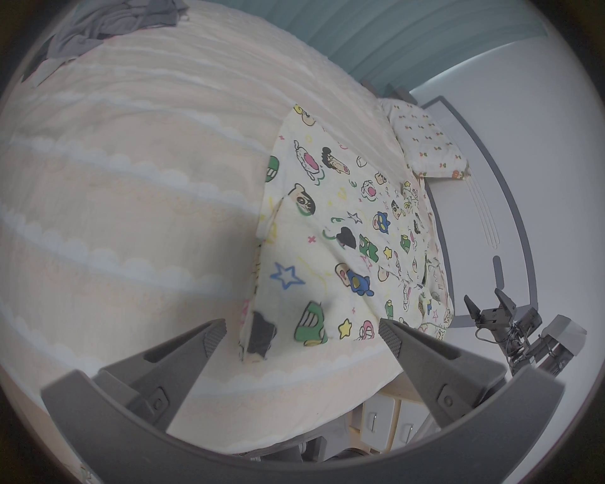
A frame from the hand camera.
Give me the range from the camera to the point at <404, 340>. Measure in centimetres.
6 cm.
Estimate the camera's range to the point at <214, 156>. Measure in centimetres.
14 cm.
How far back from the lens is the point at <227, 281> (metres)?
0.12 m.
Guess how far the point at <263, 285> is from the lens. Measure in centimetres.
11 cm.
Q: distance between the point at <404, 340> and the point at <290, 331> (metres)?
0.08 m.
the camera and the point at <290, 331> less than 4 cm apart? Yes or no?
No.
